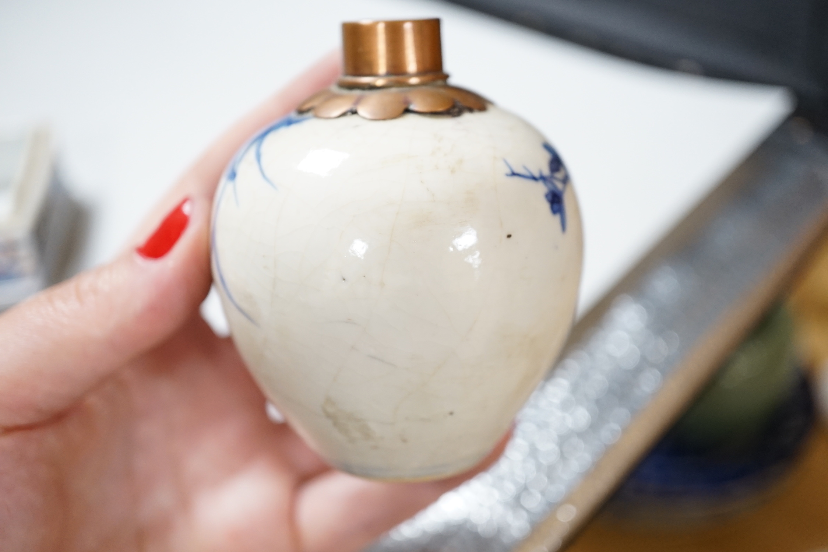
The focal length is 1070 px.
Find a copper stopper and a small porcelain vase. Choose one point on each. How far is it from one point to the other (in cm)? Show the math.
Copper stopper: at (391, 53), depth ≈ 25.2 cm
Small porcelain vase: at (397, 261), depth ≈ 23.1 cm
Gap in the image plane ≈ 4.9 cm
Depth gap = 25.2 - 23.1 = 2.1 cm
Straight-line distance = √(gap in the image plane² + depth gap²) = √(4.9² + 2.1²) = 5.3 cm
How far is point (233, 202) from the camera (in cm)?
24.8
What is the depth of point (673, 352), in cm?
34.9
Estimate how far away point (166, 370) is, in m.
0.318
